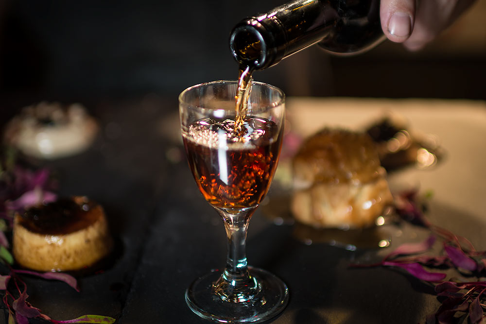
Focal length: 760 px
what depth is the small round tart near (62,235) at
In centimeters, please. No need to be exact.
Its depth is about 43cm.
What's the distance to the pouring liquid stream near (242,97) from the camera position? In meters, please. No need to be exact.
About 0.41m from the camera.
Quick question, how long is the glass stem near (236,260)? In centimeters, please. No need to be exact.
5cm or so.
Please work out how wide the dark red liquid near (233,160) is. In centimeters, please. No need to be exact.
The dark red liquid near (233,160): about 5cm.
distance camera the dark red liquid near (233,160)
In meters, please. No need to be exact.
It's roughly 0.39m from the lens.
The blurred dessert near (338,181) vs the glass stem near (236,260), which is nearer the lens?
That would be the glass stem.
